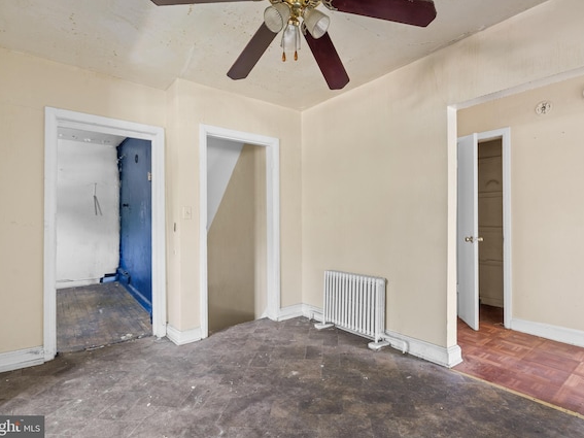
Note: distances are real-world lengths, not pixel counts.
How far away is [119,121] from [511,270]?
160 inches

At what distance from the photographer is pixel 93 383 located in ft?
7.47

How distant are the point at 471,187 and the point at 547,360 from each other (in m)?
1.60

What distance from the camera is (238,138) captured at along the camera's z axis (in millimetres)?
3369

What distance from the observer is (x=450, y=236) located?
2441 mm

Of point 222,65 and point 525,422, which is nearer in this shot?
point 525,422

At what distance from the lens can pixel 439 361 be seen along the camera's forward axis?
2.44 metres

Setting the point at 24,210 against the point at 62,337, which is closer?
the point at 24,210

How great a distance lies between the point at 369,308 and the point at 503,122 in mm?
2395

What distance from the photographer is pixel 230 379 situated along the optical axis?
2302mm

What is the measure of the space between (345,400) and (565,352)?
204 cm

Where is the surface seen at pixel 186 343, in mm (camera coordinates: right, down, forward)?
(-959, 1140, 2967)

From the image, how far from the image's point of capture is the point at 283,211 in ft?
12.1

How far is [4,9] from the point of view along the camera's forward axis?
6.64ft

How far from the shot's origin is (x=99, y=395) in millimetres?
2131

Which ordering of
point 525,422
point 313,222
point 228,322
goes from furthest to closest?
point 228,322, point 313,222, point 525,422

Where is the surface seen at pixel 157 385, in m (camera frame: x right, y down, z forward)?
(-0.93, 1.15, 2.23)

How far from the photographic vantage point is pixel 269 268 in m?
3.67

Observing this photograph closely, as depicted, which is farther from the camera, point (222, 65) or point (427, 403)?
point (222, 65)

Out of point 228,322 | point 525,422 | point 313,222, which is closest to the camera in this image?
point 525,422

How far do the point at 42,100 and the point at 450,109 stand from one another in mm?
3222

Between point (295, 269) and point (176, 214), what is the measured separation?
1.50m

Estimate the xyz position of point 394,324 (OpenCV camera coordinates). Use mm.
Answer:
(916, 931, 2810)
